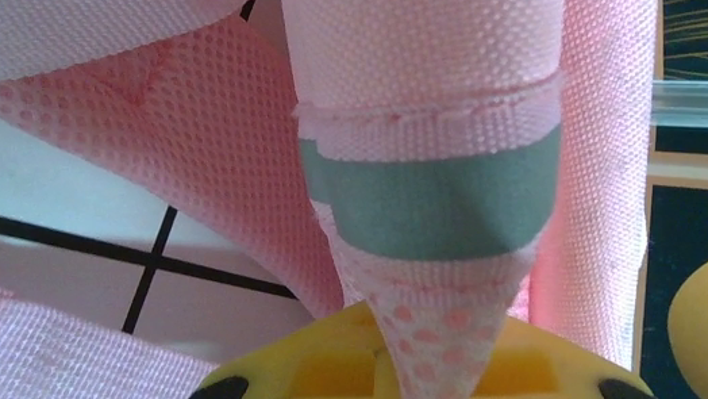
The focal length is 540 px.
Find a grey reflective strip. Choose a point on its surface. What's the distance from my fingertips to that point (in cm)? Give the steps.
Where the fingertips would meet: pixel (414, 321), depth ≈ 9.4 cm
Grey reflective strip: pixel (468, 207), depth ≈ 5.4 cm
Ahead = object depth − fingertip depth = 5.4 − 9.4 = -4.0 cm
Right of the fingertips ≈ 0.5 cm
Down from the fingertips ≈ -2.6 cm
Total distance = √(ahead² + right² + down²) = √((-4.0)² + 0.5² + (-2.6)²) = 4.8 cm
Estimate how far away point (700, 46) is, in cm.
56.7
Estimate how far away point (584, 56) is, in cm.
7.5
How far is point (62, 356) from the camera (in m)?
0.131
